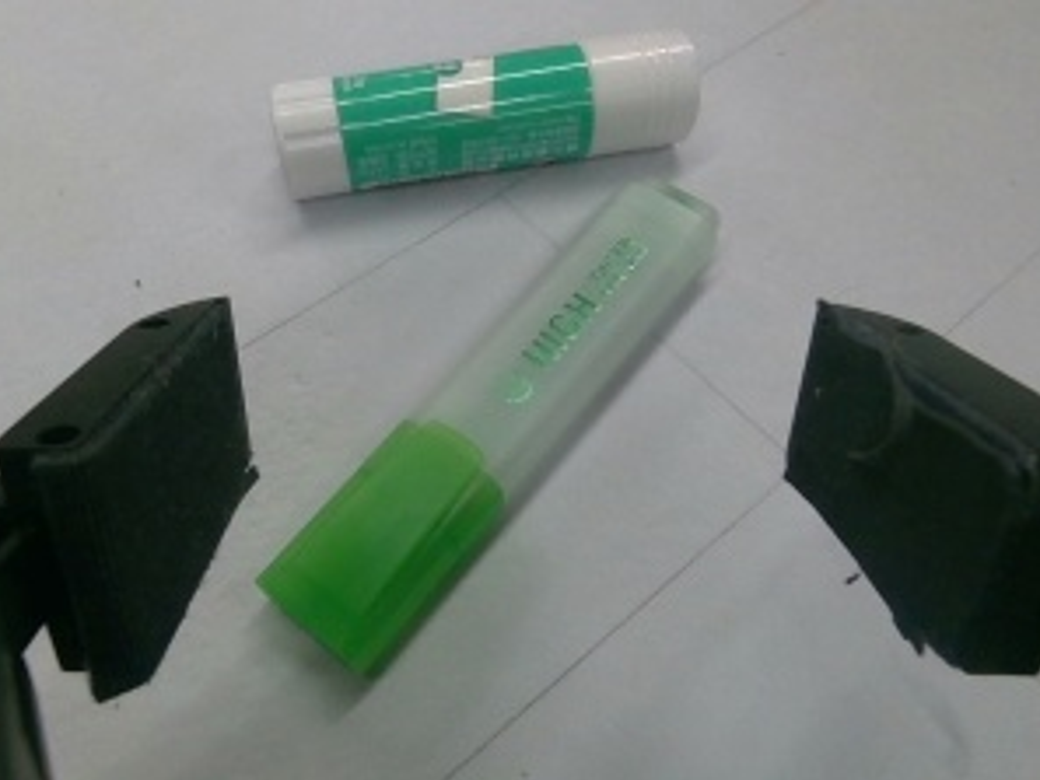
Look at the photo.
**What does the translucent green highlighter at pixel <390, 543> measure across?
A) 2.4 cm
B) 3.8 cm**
A

